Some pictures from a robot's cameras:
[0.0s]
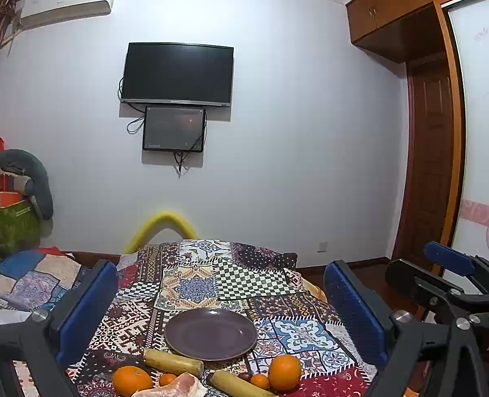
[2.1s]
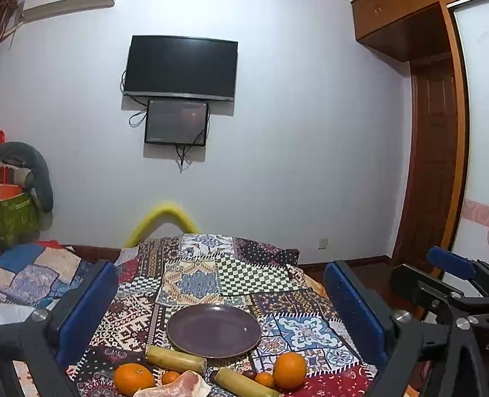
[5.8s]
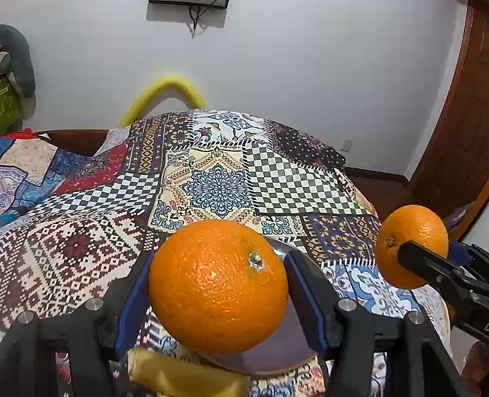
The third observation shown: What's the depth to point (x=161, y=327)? 0.22 metres
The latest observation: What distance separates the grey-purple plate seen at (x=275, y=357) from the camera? 0.21 metres
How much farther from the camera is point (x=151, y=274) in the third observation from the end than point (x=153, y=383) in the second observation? 0.48 metres
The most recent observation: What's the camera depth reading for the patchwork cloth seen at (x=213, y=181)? 0.47 metres
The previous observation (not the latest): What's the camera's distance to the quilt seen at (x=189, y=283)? 0.69 metres
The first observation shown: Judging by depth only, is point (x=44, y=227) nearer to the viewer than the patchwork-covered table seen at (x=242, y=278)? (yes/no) No
